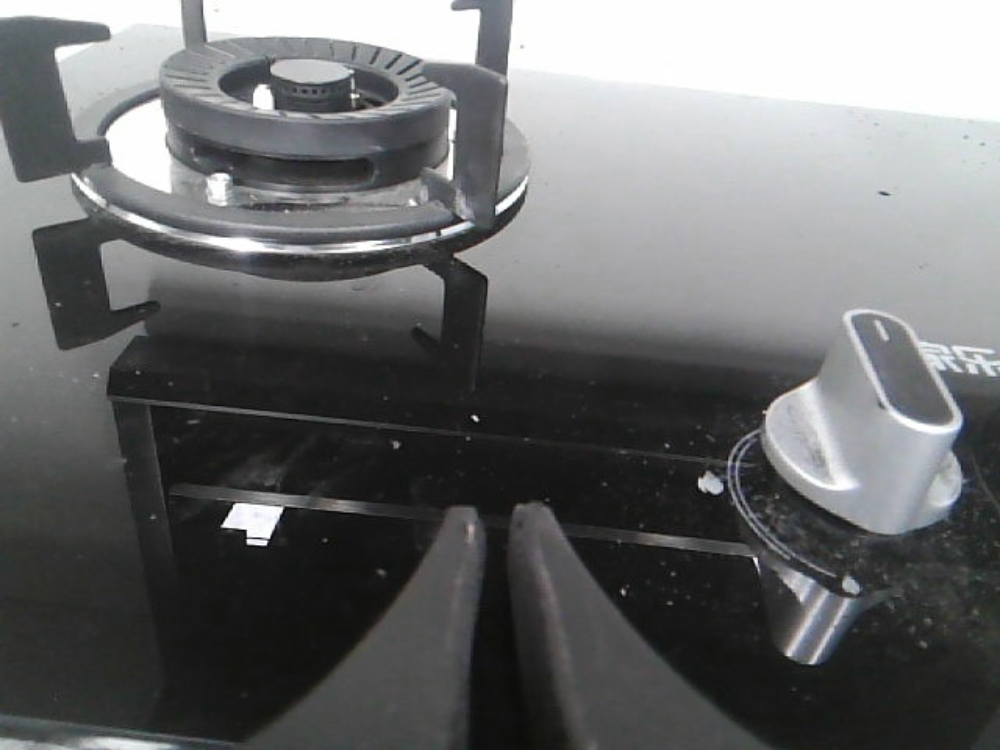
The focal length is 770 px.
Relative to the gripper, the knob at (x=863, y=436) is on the right.
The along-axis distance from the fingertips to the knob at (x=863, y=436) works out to 4 cm.
